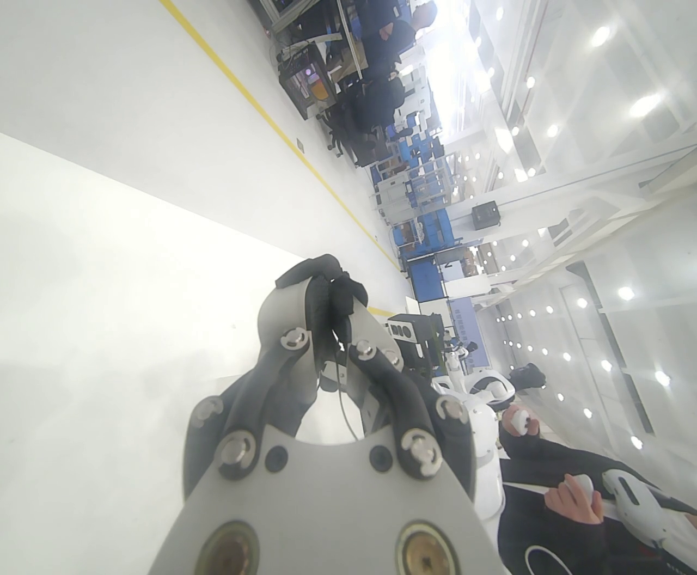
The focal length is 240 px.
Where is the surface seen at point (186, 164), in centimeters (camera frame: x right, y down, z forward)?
(-78.0, -63.4, 127.1)

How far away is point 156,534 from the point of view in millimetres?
251

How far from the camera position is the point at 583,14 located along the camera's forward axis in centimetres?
460.9

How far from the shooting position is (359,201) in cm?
433.0

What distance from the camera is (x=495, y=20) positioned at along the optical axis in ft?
18.398

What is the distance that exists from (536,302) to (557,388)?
2.419m

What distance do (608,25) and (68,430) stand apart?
819.4cm

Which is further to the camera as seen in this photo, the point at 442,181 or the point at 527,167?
the point at 527,167

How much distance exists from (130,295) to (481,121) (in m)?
8.652

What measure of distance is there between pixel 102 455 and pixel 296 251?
6.254ft

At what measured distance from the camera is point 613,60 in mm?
4520

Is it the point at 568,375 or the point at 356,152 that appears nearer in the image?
the point at 356,152

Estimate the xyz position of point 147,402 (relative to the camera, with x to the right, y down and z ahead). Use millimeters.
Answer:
(-211, 130, 272)

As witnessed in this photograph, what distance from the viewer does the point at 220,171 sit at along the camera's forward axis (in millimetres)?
1484

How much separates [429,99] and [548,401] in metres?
8.311

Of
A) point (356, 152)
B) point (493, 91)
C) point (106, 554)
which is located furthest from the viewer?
point (493, 91)

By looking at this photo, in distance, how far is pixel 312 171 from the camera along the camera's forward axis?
9.022 ft

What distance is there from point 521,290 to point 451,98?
583.1cm

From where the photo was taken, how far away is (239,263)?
1.507 ft

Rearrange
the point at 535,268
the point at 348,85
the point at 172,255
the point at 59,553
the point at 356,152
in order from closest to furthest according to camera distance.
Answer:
the point at 59,553 < the point at 172,255 < the point at 348,85 < the point at 356,152 < the point at 535,268

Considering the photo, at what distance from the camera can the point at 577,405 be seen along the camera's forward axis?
641.8 centimetres

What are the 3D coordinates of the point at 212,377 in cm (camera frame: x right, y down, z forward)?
(-17.8, 13.2, 35.0)
